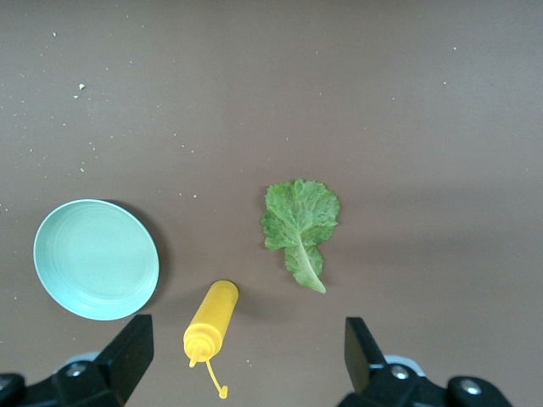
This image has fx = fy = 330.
Prompt: Which direction, left or right as seen in the image, should the yellow squeeze bottle at (206, 331) be nudged to get it farther from the lettuce leaf at (302, 209)?
Options: right | left
Response: left

Prompt: In a left-right flipped copy of this picture, which side would the yellow squeeze bottle at (206, 331) be on relative to the lettuce leaf at (302, 209), left or right?
Options: left | right
Response: right

